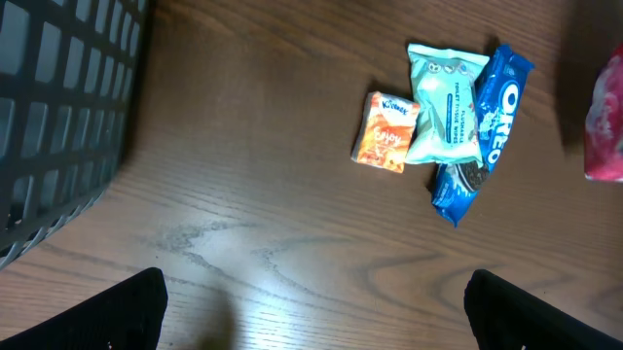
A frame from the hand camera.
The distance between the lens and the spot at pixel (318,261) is 35.1 centimetres.
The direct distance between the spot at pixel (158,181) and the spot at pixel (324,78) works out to 19.8 centimetres.
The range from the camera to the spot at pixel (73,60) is 16.3 centimetres.
